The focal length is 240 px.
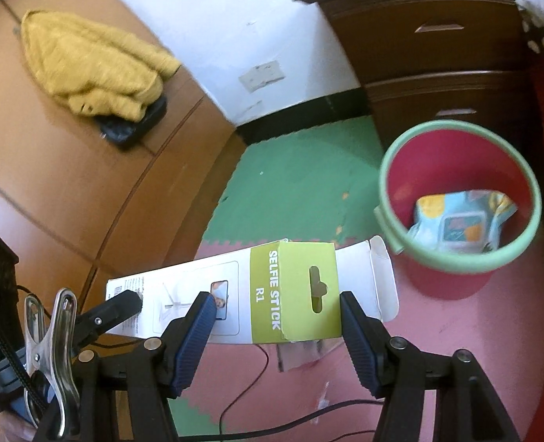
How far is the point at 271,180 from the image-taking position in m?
0.899

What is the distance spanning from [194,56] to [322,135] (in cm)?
63.3

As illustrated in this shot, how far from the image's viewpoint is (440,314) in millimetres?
362

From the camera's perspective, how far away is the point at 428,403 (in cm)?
27.6

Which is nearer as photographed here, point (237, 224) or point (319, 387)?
point (319, 387)

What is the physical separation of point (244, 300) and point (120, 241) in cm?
69.7

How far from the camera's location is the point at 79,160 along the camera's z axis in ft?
1.722

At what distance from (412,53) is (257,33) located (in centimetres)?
59.3

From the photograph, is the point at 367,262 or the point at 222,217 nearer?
the point at 367,262

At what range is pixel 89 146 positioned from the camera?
0.549 meters

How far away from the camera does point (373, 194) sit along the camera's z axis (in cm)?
61.6

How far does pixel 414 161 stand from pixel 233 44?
78.5cm

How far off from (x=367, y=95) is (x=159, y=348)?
53.7 cm

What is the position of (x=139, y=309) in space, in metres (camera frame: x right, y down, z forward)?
(-0.099, 0.064, 0.152)

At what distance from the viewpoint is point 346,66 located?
694 millimetres

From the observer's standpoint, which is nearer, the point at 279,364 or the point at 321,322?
the point at 321,322

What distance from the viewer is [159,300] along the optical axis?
146mm

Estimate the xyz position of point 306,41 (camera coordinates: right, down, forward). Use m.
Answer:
(0.113, -0.619, 0.658)

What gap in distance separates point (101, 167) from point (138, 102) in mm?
237

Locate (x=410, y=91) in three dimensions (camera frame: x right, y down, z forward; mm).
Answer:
(280, -269, 383)

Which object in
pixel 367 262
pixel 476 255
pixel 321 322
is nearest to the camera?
pixel 321 322

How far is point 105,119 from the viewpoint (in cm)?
52.9

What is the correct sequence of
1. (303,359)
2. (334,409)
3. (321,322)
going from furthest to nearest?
(303,359) > (334,409) > (321,322)
